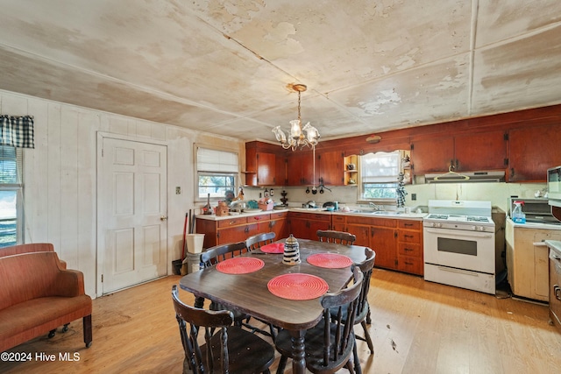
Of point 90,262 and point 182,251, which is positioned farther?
point 182,251

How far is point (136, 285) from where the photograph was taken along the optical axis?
3.47 meters

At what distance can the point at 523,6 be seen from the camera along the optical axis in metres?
1.35

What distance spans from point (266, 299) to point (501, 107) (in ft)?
12.6

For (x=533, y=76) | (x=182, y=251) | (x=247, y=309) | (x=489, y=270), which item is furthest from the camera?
(x=182, y=251)

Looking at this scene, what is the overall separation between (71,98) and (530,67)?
455 cm

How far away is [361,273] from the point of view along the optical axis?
1516 mm

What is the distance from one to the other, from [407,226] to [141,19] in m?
3.98

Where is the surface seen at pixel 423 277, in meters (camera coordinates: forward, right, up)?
(3.56, 2.14, -1.35)

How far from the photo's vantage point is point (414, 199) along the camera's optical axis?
4230 millimetres

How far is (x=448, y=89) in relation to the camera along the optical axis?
255cm

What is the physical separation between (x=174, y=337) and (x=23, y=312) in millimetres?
1187

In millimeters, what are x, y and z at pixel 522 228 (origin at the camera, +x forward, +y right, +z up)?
(2773, 2819, -479)

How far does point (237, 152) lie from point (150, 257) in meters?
2.46

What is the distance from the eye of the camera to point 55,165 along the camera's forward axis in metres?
2.79

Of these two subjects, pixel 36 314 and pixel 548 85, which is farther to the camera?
pixel 548 85

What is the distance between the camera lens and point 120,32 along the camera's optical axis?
1564mm

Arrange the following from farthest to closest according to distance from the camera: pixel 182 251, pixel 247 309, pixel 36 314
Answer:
pixel 182 251 → pixel 36 314 → pixel 247 309

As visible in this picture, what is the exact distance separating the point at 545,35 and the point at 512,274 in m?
2.70

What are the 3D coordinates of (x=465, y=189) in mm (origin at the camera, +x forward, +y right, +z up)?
(3775, 2922, -42)

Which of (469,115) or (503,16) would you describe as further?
(469,115)

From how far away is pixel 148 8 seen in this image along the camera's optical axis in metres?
1.36

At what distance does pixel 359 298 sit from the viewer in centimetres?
173
